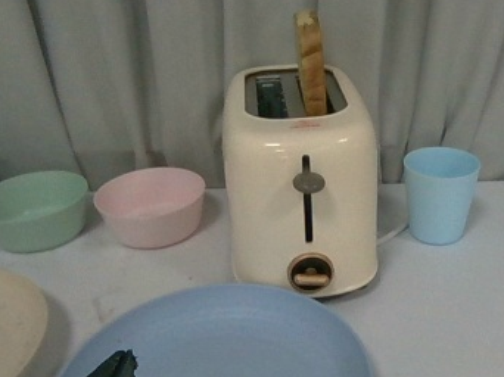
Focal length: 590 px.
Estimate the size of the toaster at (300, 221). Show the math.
Physical size ≈ 18.1 cm
Edges: (300, 94), (300, 292)
Size in the image = 292 − 94 = 198 px
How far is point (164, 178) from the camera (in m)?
0.683
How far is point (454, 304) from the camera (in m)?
0.529
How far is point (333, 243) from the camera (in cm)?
49.7
